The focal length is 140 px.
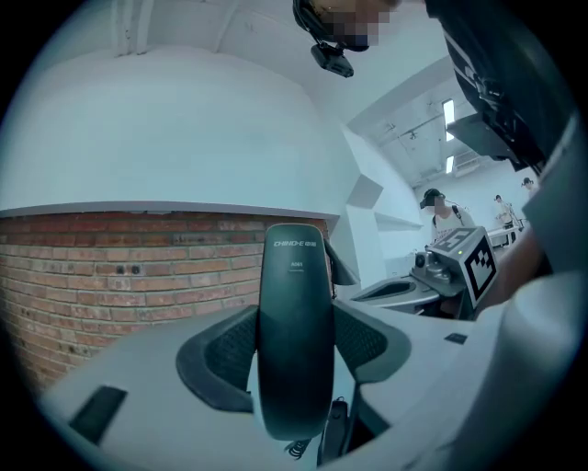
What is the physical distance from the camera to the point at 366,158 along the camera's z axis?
0.87 m

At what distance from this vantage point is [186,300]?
43.3 centimetres

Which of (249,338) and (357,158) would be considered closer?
(249,338)

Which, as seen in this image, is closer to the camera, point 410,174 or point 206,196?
point 206,196

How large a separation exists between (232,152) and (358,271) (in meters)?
0.92

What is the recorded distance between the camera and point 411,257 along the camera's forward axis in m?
1.07

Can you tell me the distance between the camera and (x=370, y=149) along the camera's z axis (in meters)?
1.88

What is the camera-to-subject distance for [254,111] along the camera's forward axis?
65.8 cm

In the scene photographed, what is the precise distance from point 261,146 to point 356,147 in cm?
65.1

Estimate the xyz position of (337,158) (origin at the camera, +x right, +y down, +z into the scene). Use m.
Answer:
(0.300, -0.523, 0.853)

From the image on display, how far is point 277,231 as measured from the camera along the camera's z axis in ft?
0.35

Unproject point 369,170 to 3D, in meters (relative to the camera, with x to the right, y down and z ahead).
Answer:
(0.530, -0.451, 0.845)

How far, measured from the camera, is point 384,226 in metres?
1.74

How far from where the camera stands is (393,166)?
2.75m

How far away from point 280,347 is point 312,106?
5.702ft

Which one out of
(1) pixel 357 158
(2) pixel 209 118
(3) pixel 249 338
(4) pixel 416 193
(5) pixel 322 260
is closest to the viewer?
(3) pixel 249 338

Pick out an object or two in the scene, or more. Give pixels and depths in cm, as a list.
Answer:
- black handset (296, 277): 9.2 cm

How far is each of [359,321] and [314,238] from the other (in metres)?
0.06
